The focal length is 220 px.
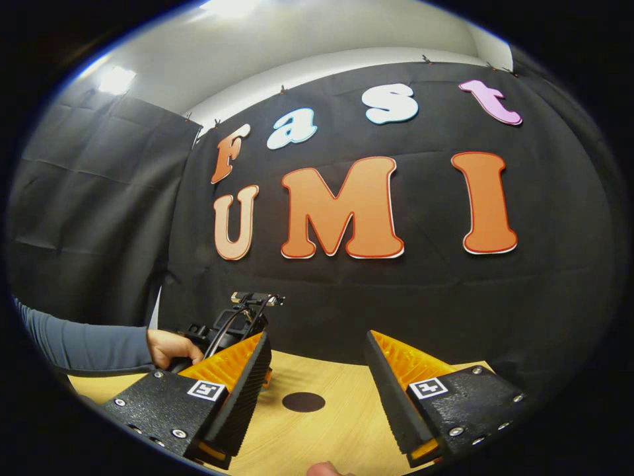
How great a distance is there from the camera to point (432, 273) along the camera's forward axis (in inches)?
16.67

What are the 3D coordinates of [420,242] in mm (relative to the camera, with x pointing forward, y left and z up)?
(443, -234, -9)

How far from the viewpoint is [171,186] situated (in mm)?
925

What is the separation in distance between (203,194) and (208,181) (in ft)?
0.272

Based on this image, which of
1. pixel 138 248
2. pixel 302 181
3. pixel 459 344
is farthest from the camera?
pixel 138 248

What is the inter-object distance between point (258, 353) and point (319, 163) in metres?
0.611

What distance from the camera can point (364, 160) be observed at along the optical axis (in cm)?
53.8

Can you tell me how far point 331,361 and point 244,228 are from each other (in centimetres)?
58.1

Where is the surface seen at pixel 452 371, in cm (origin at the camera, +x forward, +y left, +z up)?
(6.9, -6.9, -7.5)

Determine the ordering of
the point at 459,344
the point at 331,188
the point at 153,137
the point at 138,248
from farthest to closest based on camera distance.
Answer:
the point at 153,137, the point at 138,248, the point at 331,188, the point at 459,344

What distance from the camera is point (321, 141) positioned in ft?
2.073

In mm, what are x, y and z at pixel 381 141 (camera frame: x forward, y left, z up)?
(526, -181, 309)

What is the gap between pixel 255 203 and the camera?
0.727 meters

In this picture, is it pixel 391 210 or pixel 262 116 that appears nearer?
pixel 391 210

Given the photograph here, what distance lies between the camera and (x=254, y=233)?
0.706m

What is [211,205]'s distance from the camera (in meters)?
0.894

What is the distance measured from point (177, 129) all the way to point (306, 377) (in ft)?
5.056

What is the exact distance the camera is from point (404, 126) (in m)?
0.495

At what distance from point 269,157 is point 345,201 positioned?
1.312ft

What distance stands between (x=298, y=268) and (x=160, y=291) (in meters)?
0.785

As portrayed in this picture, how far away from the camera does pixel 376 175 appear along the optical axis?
20.21 inches

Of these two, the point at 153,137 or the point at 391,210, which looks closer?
the point at 391,210
